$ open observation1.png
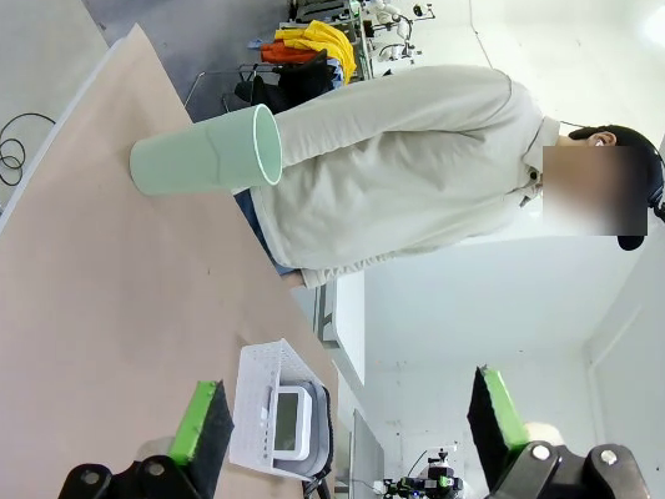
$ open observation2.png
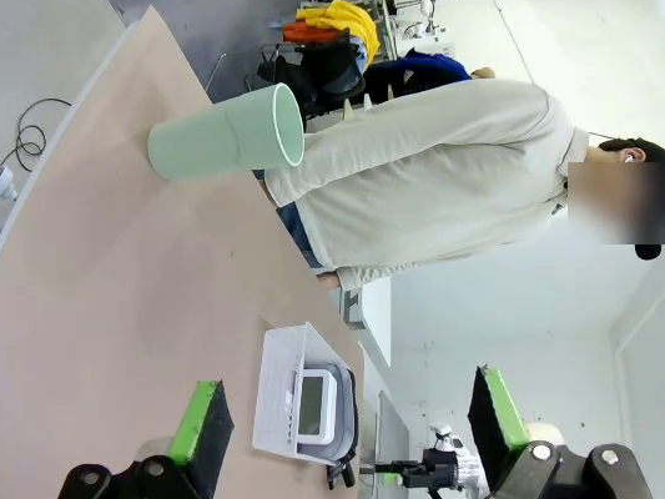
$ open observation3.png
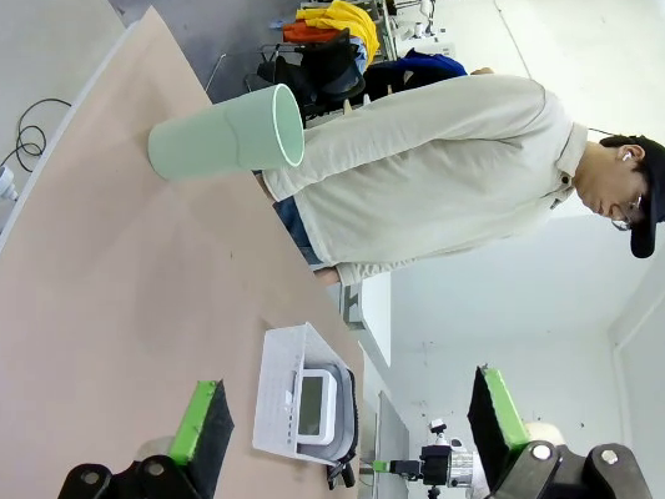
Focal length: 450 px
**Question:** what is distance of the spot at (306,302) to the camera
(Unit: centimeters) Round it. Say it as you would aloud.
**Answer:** ninety-two centimetres

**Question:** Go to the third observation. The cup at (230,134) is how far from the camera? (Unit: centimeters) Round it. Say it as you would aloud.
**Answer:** forty-three centimetres

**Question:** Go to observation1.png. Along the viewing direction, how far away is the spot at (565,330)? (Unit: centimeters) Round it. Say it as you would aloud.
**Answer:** three hundred thirty centimetres

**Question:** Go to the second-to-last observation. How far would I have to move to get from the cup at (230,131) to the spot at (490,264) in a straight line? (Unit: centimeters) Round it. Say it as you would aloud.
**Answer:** two hundred eighty-four centimetres

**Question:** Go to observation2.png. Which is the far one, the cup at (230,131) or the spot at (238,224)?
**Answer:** the spot at (238,224)

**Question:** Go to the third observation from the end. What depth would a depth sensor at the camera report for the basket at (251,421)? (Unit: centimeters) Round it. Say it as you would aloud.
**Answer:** sixty-five centimetres

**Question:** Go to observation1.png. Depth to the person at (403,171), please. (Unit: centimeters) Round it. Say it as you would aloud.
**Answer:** eighty-seven centimetres

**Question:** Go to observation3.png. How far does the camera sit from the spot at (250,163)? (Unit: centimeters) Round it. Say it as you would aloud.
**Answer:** forty-five centimetres

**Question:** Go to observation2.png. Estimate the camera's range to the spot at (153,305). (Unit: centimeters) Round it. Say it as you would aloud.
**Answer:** forty-six centimetres

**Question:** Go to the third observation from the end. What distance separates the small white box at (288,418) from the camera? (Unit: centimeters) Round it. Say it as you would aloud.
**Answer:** seventy-eight centimetres

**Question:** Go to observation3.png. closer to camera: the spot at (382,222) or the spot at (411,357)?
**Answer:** the spot at (382,222)

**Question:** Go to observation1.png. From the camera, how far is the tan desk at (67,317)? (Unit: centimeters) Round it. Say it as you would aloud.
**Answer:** thirty-six centimetres

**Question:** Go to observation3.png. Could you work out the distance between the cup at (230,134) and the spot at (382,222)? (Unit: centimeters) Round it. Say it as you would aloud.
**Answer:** fifty-three centimetres

